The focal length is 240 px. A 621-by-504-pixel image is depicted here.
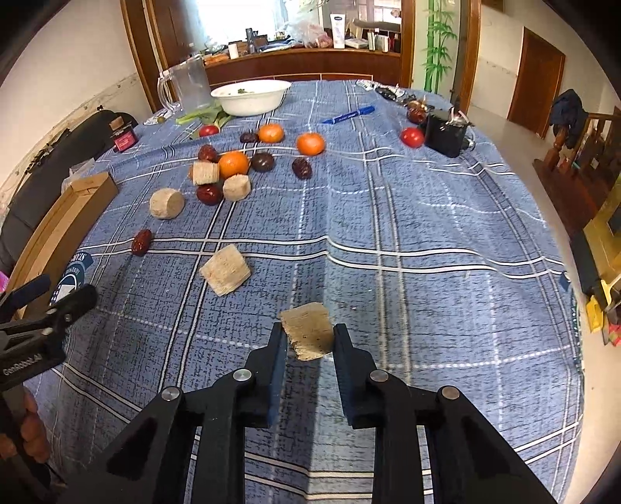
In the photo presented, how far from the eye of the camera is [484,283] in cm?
14.1

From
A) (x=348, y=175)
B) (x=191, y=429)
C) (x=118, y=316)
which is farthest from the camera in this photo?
(x=348, y=175)

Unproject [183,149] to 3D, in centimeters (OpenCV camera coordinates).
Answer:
(-20.1, -19.1, 31.5)

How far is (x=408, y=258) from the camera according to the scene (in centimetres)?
17.4

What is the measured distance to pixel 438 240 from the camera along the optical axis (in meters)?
0.17

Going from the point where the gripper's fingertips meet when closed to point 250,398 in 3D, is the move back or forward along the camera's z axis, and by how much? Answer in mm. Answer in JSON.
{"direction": "back", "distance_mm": 60}

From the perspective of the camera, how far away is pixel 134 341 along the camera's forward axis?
0.15 meters

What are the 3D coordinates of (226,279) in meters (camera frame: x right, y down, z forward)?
(-0.055, 0.008, 0.156)

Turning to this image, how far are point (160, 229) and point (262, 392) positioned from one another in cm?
22.3

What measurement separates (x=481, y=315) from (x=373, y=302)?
8.4cm

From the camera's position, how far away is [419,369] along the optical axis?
128 mm

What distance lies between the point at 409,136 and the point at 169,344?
349 mm

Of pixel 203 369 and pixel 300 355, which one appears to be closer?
pixel 300 355

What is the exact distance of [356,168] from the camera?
0.784ft

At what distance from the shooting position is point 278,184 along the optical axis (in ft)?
0.79

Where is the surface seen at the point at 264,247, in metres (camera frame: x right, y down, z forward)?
(-0.035, -0.016, 0.192)

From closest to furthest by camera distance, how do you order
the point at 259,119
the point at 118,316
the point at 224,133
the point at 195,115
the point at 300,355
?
1. the point at 300,355
2. the point at 118,316
3. the point at 224,133
4. the point at 259,119
5. the point at 195,115

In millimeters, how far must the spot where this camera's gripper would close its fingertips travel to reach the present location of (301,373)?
28

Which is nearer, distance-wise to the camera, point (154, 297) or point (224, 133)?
point (154, 297)

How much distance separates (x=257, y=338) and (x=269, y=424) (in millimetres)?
87

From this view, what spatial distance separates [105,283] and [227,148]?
0.24m

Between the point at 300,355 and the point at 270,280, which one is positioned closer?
the point at 300,355

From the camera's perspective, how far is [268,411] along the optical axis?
6.5cm

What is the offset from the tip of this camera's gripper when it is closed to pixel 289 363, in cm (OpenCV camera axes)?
(-1.2, 2.3, 0.8)

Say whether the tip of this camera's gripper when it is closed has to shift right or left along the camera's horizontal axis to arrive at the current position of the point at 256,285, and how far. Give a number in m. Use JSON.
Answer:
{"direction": "left", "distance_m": 0.038}

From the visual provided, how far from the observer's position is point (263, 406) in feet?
0.22

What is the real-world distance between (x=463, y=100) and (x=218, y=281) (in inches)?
41.37
